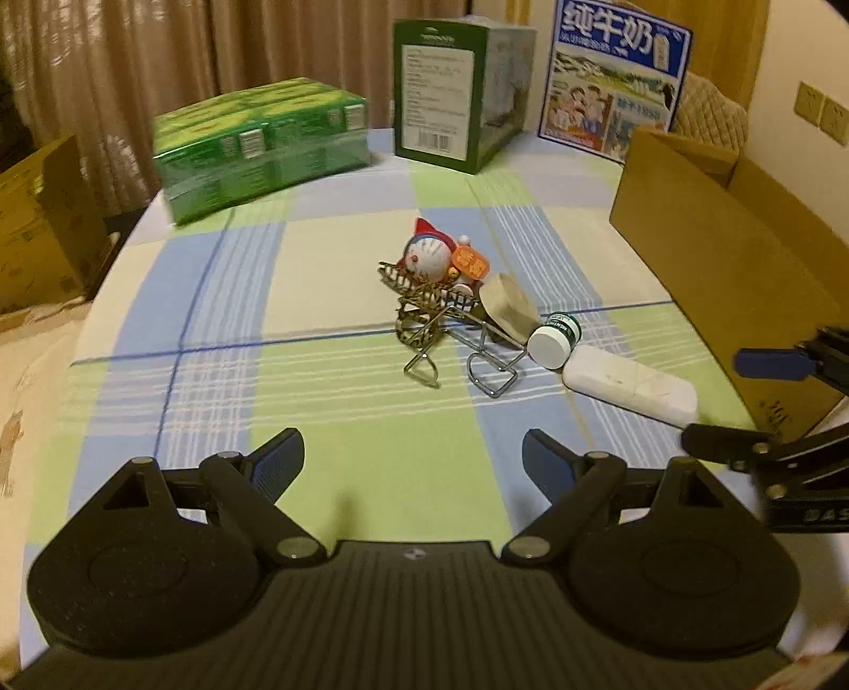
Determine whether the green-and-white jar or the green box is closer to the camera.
The green-and-white jar.
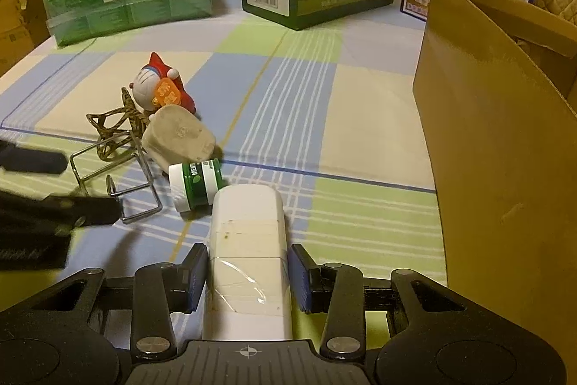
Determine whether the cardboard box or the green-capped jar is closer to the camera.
The cardboard box.
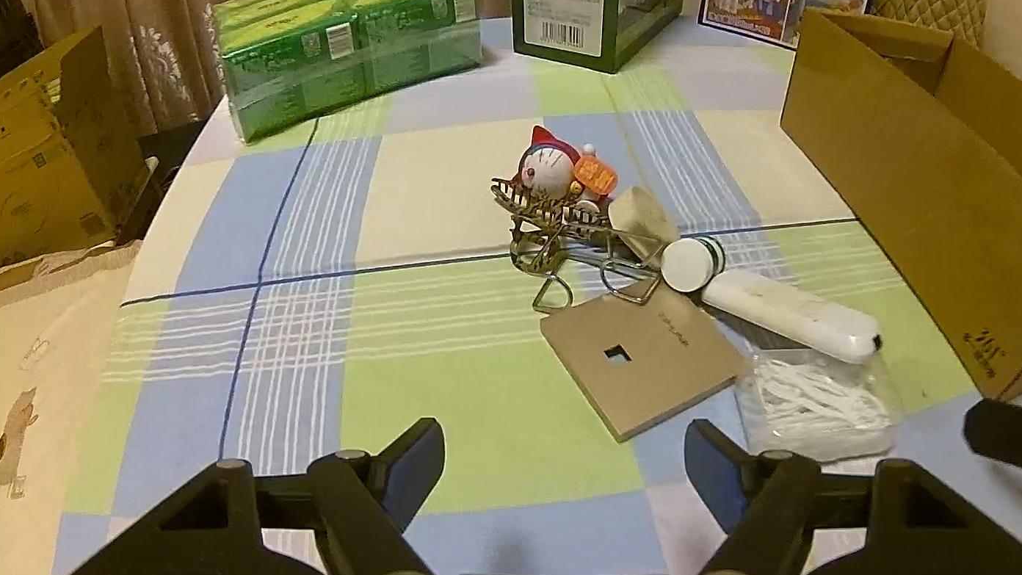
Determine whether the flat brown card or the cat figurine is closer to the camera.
The flat brown card.
